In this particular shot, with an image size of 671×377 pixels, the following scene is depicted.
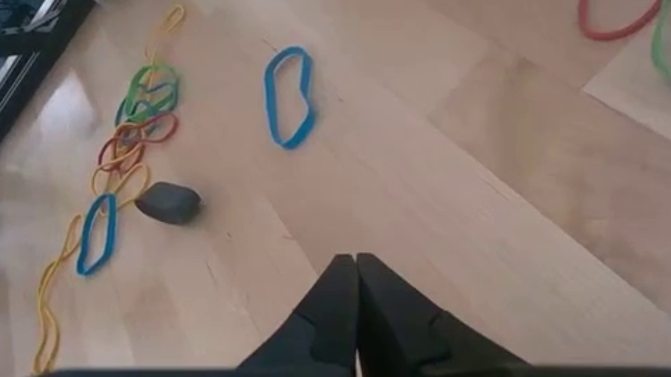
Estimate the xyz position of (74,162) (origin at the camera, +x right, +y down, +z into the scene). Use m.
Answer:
(-0.257, -0.025, 0.431)

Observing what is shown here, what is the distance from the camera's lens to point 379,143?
9.26 inches

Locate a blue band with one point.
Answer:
[287, 94]

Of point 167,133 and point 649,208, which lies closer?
point 649,208

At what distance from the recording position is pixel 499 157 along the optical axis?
0.646 feet

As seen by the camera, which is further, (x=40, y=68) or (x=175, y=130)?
(x=40, y=68)

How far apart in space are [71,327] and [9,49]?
0.381 meters

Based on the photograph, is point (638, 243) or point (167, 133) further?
point (167, 133)

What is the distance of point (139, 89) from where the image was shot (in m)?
0.402

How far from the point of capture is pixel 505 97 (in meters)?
0.205

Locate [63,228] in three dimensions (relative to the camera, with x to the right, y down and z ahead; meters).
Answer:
(-0.250, 0.036, 0.400)

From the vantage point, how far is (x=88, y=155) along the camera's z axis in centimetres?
42.0

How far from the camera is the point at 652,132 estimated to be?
0.553 ft

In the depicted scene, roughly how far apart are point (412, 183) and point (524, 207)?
2.05 inches

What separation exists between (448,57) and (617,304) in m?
0.134

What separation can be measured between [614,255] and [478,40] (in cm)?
11.7

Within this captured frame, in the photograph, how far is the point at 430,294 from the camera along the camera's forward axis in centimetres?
19.3

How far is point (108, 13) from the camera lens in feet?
1.668
